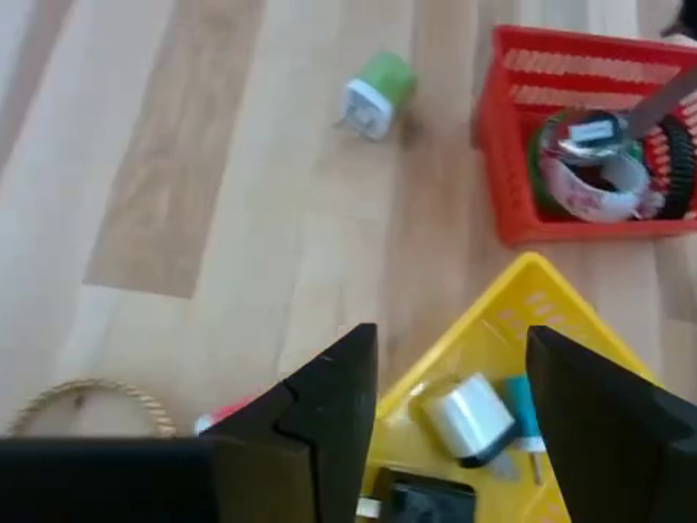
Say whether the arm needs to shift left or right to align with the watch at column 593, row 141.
right
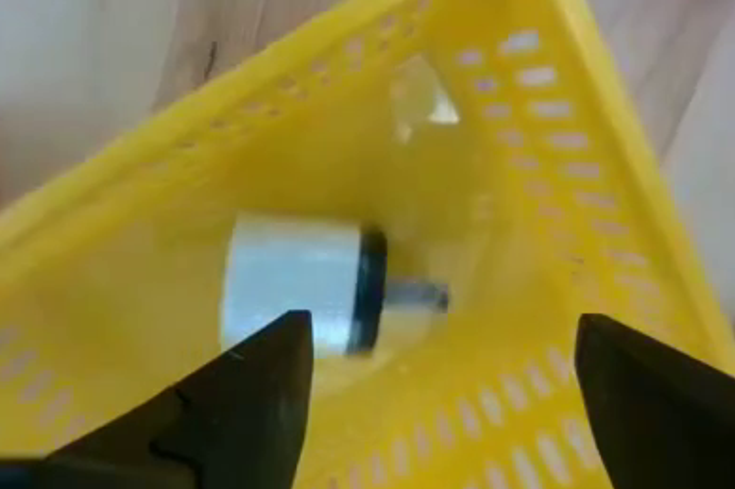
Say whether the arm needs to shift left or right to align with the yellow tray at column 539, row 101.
right
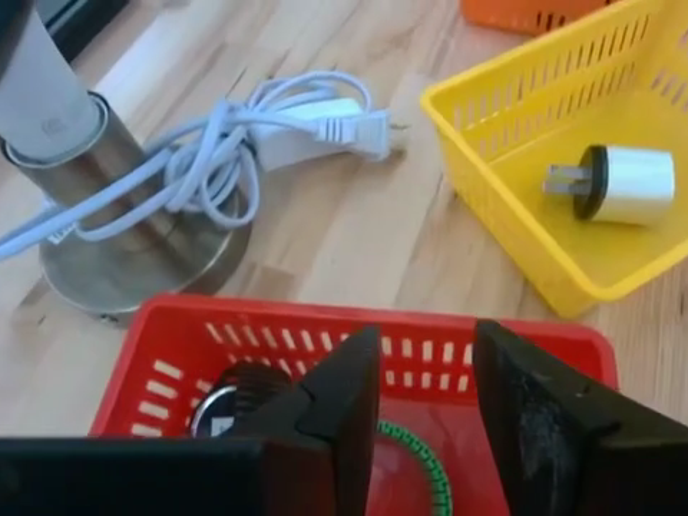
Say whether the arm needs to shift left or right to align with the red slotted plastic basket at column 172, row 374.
left
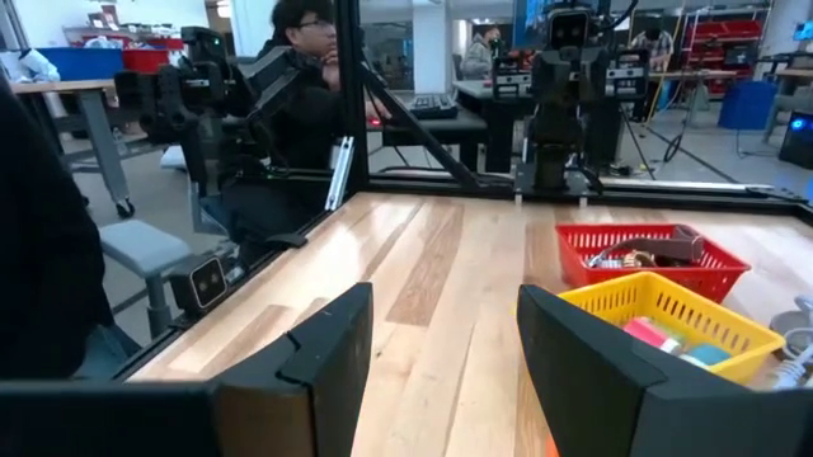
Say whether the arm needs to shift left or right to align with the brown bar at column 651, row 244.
right
